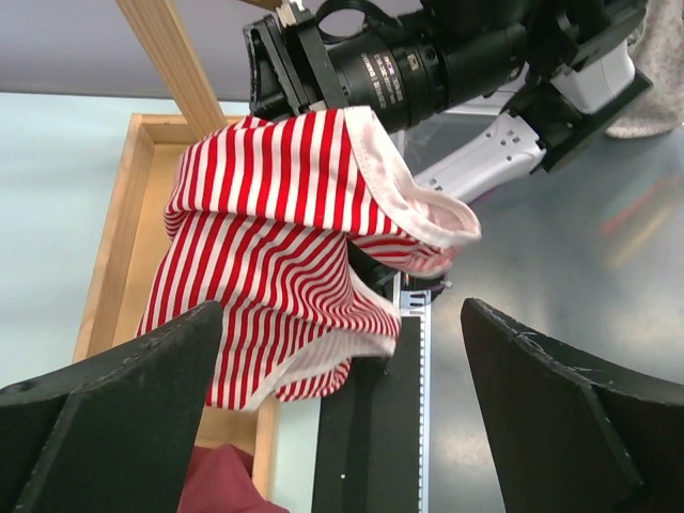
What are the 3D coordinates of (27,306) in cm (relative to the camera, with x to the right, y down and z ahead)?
(-42.6, 6.2, 55.3)

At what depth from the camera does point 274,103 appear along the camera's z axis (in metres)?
0.225

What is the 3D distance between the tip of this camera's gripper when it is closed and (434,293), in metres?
0.413

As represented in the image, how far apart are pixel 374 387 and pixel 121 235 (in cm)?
37.9

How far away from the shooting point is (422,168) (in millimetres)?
602

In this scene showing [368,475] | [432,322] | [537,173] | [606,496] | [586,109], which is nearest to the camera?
[606,496]

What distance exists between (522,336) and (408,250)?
0.113 metres

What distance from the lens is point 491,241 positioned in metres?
0.567

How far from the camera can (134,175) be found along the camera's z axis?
0.570 m

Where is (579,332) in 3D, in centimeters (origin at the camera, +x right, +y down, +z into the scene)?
(29.6, 9.2, 52.4)

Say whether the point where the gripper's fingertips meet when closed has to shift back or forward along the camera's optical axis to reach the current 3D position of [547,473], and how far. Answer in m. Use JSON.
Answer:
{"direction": "back", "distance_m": 0.061}

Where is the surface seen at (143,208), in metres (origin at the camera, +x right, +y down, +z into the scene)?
(-0.286, -0.072, 0.589)

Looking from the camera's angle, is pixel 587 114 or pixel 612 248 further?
pixel 612 248

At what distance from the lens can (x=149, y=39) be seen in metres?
0.415

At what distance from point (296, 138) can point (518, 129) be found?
0.787ft

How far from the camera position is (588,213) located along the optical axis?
0.577 m

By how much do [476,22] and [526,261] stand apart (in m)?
0.406

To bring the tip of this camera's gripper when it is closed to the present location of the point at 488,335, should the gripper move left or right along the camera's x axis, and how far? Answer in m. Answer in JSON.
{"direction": "right", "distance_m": 0.044}

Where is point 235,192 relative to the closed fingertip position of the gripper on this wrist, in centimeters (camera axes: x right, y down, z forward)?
(-5.3, -5.1, 5.8)

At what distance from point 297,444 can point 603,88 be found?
467 mm

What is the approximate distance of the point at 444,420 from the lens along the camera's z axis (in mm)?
495

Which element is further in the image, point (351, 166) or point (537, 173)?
point (537, 173)

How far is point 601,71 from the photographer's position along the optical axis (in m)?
0.302

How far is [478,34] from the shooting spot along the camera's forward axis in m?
0.221

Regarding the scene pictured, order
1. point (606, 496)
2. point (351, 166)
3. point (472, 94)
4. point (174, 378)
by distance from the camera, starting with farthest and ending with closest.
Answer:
point (472, 94) > point (351, 166) > point (174, 378) > point (606, 496)

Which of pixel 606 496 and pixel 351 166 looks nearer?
pixel 606 496

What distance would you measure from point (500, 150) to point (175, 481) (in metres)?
0.345
